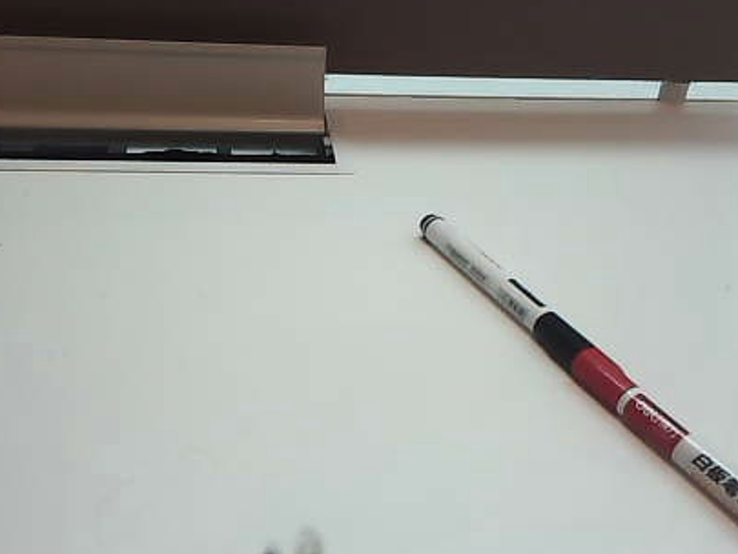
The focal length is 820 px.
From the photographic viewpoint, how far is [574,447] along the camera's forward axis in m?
0.356

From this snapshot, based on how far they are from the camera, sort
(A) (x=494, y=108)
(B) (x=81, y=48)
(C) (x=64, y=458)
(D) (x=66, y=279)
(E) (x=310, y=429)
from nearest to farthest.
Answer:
1. (C) (x=64, y=458)
2. (E) (x=310, y=429)
3. (D) (x=66, y=279)
4. (B) (x=81, y=48)
5. (A) (x=494, y=108)

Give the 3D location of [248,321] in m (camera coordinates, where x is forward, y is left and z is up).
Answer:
(0.419, 0.061, -0.023)

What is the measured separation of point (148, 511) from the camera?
313 mm

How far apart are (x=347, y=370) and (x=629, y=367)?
0.457 feet

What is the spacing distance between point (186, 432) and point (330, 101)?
0.411 metres

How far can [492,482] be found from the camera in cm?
33.6

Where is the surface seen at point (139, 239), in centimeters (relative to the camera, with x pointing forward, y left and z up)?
(48.1, 13.4, 2.2)

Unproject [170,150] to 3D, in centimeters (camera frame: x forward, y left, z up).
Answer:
(59.0, 14.2, 9.1)

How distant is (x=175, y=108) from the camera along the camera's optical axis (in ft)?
2.096

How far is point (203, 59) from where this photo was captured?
626 millimetres

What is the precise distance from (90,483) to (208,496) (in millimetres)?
46

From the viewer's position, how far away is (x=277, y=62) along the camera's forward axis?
63.5 cm

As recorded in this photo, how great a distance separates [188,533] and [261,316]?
14.0 centimetres

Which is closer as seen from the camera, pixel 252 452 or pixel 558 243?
pixel 252 452

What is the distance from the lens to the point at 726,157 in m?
0.642

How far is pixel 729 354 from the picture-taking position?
0.422 m

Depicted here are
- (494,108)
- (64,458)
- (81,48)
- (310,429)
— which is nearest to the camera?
(64,458)

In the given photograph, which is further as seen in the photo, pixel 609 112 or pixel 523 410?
pixel 609 112

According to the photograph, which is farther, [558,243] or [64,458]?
[558,243]

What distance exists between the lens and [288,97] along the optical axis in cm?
64.7

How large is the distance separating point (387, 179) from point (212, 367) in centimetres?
23.1

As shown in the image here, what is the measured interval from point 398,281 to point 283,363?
0.097m
